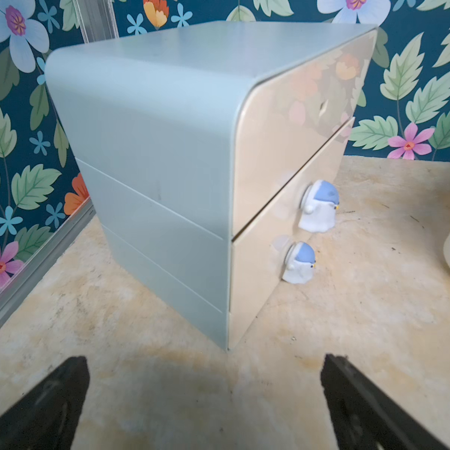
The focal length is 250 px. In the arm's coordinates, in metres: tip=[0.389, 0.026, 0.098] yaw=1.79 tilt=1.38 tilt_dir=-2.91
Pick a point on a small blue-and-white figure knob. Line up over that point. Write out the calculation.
Small blue-and-white figure knob: pixel (300, 261)
Where the gripper would land: (216, 439)
Offset right in the image ≈ 0.067 m
Offset up in the image ≈ 0.093 m
Image right, in the arm's axes = (cos(yaw), sin(yaw)) = (cos(1.79), sin(1.79)) = (-0.217, 0.976)
Image up, in the arm's axes = (-sin(yaw), cos(yaw)) = (-0.976, -0.217)
Move = offset right × image right + offset up × image up = 0.067 × (-0.217, 0.976) + 0.093 × (-0.976, -0.217) = (-0.105, 0.045) m
Goal = tip + move = (0.389, 0.026) + (-0.105, 0.045) = (0.284, 0.071) m
Distance to move = √((-0.105)² + 0.045²) = 0.114 m
Lined up before moving (within 0.02 m)? 0.114 ≥ 0.02, so no
